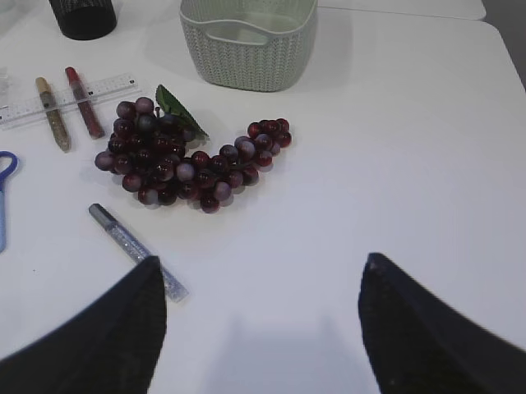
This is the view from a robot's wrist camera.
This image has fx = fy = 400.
the blue scissors depth along approach from the jaw tips (cm): 29.1
the blue scissors lateral offset from jaws (cm; count right as positive): -25.1
the silver glitter glue stick left-right relation to gripper: left
the silver glitter glue stick distance from viewpoint (cm): 36.3
